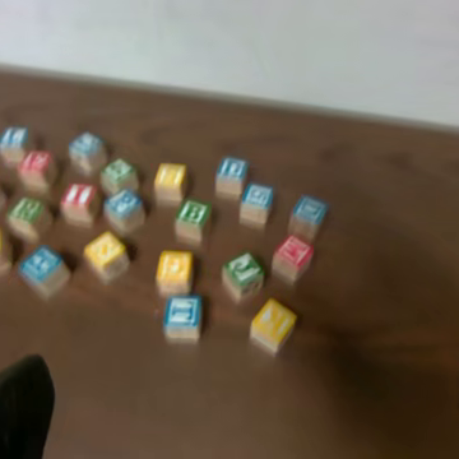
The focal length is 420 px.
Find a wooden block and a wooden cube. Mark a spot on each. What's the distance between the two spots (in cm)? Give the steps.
Wooden block: at (293, 253), depth ≈ 41.2 cm
Wooden cube: at (106, 254), depth ≈ 40.7 cm
Offset across the image ≈ 18.5 cm
Depth offset = 41.2 - 40.7 = 0.5 cm
Straight-line distance = √(offset across the image² + depth offset²) = √(18.5² + 0.5²) = 18.5 cm
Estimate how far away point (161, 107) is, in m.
0.59
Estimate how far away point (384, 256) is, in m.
0.45
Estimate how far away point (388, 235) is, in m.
0.47
